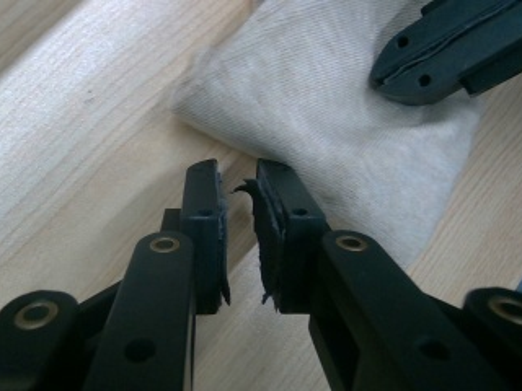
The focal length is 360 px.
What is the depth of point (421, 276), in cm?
12.2
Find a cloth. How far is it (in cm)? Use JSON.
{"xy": [276, 93], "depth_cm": 9.8}
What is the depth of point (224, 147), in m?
0.114
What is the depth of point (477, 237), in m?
0.127
